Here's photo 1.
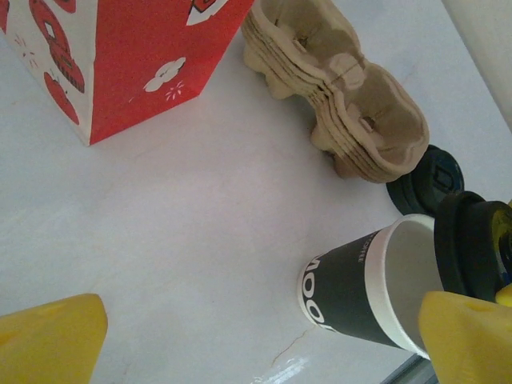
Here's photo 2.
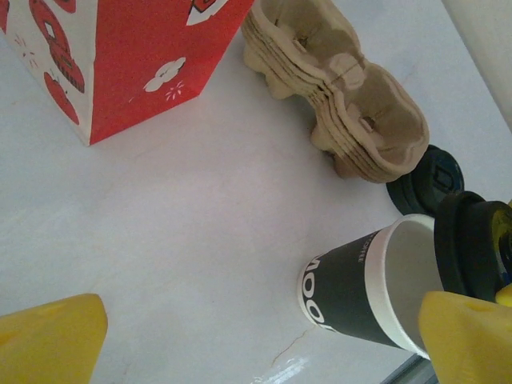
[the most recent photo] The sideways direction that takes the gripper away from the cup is left.
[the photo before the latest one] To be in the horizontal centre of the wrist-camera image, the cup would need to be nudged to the left.
